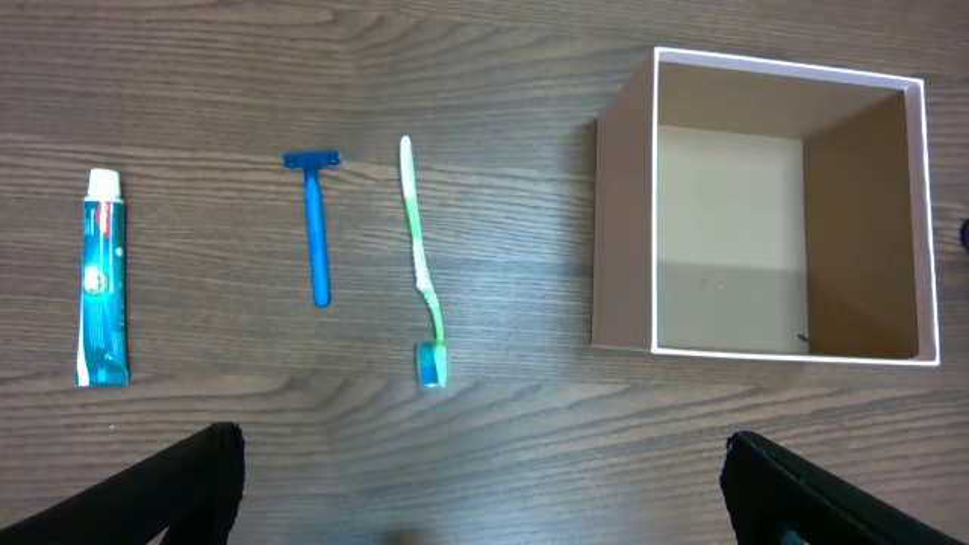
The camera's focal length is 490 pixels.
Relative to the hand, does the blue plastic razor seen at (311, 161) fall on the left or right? Easy: left.
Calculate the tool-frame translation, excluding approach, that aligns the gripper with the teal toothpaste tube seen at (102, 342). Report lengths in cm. To center the teal toothpaste tube seen at (102, 342) on the tool axis, the gripper moves 25.7 centimetres to the left and 11.3 centimetres down.
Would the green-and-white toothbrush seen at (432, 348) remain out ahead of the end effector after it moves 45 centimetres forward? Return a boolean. false
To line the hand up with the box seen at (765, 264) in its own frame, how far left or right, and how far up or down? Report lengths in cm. The in-plane displacement from the gripper axis to the box seen at (765, 264) amounts to 23.0 centimetres to the right and 9.8 centimetres down.
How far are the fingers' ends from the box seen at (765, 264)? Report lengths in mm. The fingertips are 388 millimetres from the box seen at (765, 264).
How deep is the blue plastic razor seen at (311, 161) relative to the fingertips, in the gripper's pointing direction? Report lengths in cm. 28.8 centimetres or so.
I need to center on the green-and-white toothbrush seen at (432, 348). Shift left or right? Hmm, left.
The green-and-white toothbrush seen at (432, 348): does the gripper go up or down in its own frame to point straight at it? For pointing at the green-and-white toothbrush seen at (432, 348), the required vertical shift in the tool frame is down.
